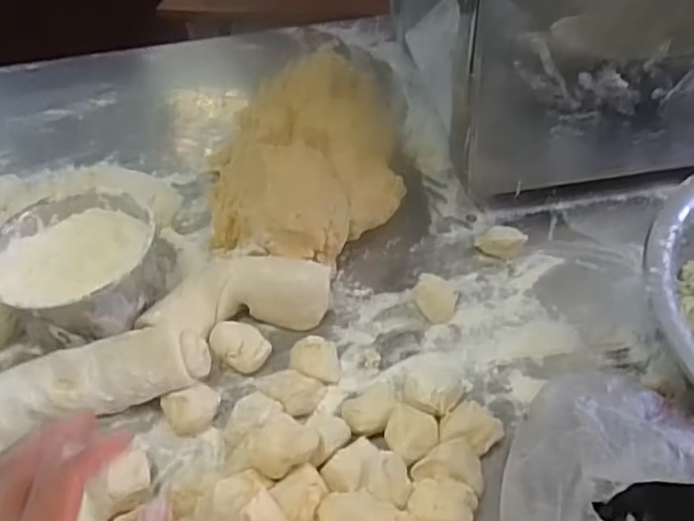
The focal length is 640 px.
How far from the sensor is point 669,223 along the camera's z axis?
522mm

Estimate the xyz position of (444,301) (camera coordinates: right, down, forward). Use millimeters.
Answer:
(91, 39, 604)

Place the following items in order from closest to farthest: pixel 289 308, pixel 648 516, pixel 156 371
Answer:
pixel 648 516
pixel 156 371
pixel 289 308

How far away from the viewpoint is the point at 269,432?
0.481 m

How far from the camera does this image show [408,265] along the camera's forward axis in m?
0.662

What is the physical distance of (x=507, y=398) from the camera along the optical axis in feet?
1.777

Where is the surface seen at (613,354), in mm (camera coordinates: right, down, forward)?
(237, 84, 571)

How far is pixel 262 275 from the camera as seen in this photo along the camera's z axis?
0.601m

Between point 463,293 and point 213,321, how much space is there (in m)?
0.242

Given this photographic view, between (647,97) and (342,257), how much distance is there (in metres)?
0.343

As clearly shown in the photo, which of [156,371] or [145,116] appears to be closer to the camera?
[156,371]

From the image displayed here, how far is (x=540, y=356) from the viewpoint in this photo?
575 millimetres

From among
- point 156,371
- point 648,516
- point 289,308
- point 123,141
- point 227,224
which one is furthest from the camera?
point 123,141

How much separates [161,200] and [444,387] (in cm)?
40.0

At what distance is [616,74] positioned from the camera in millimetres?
608

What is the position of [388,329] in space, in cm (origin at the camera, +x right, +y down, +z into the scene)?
(4.0, 6.5, 60.4)

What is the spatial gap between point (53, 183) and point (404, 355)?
453 millimetres

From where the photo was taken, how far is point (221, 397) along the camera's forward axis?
1.834 feet

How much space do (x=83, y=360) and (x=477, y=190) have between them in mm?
426

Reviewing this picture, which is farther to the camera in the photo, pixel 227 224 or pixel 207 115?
pixel 207 115

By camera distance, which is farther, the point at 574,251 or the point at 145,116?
the point at 145,116

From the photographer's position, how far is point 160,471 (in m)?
0.513
